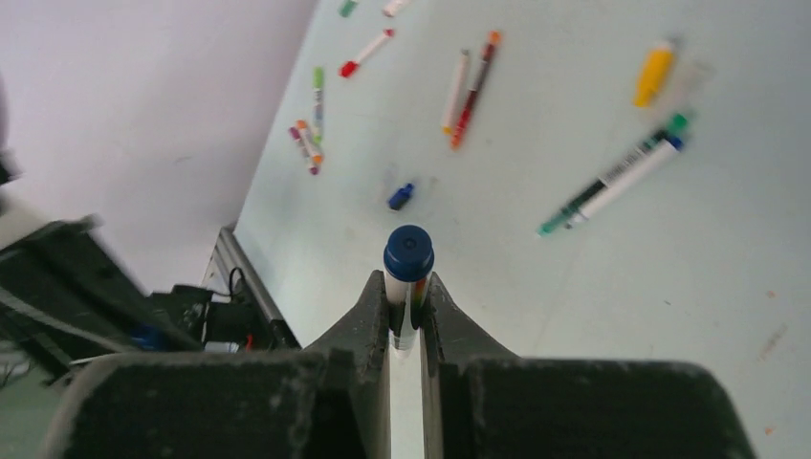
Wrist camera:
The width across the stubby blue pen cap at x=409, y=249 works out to 12 mm.
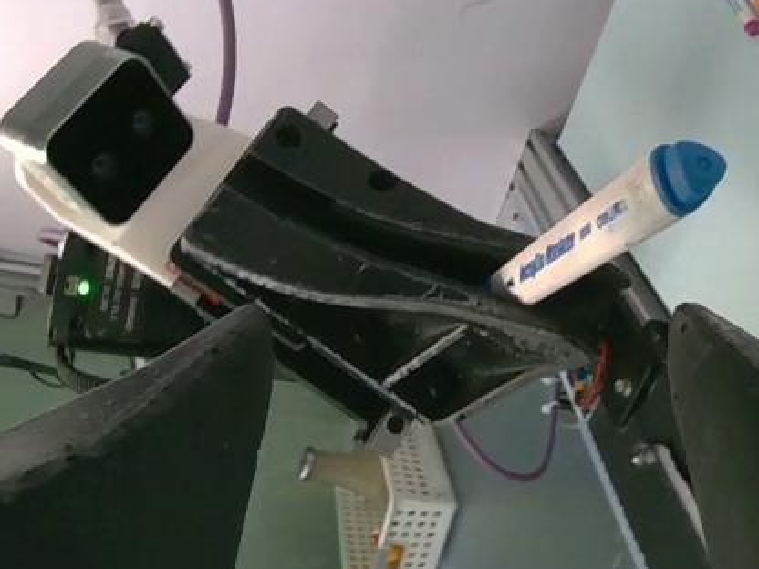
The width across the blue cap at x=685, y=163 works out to 12 mm.
